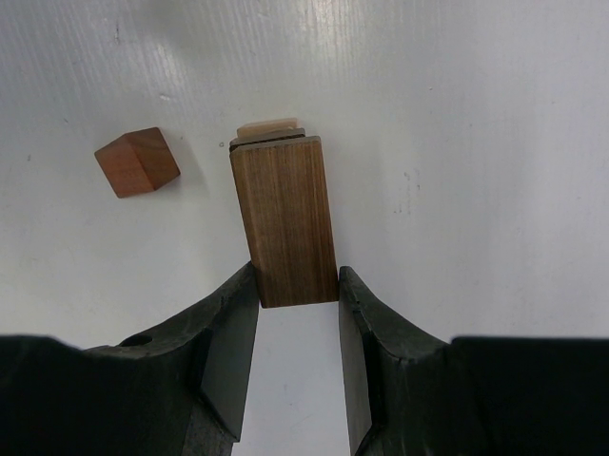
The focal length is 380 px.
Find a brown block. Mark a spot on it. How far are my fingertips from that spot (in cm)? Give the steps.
Where the fingertips would meet: pixel (298, 272), depth ≈ 14.9 cm
Brown block: pixel (284, 214), depth ≈ 12.9 cm
Ahead = object depth - fingertip depth = 12.9 - 14.9 = -2.0 cm
Right of the fingertips ≈ -0.4 cm
Down from the fingertips ≈ -2.3 cm
Straight-line distance = √(ahead² + right² + down²) = √((-2.0)² + (-0.4)² + (-2.3)²) = 3.1 cm
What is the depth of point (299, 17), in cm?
19.3
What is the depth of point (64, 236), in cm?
23.1
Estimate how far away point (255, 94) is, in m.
0.21
